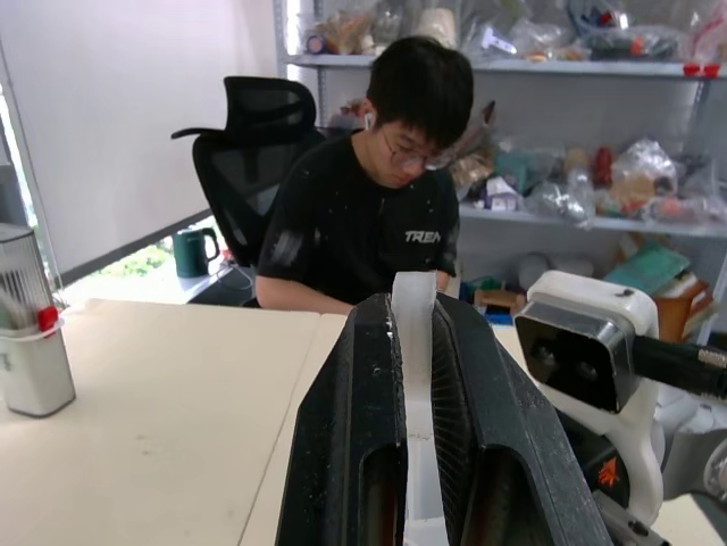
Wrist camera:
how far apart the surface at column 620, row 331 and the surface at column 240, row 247 0.961 m
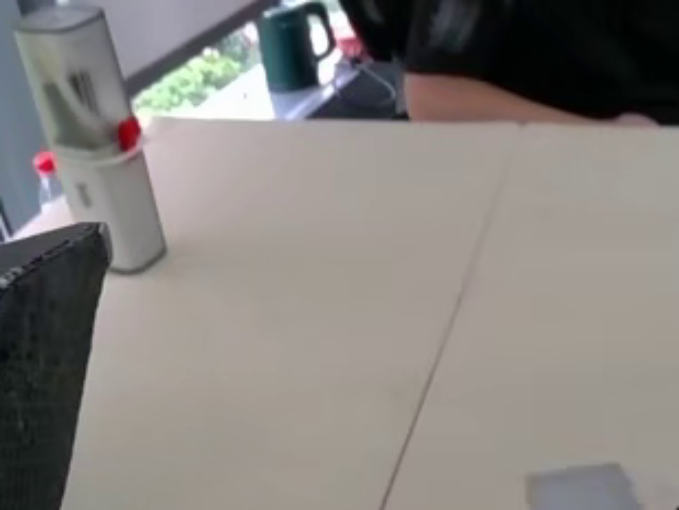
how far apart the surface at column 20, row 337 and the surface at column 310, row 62 1.534 m
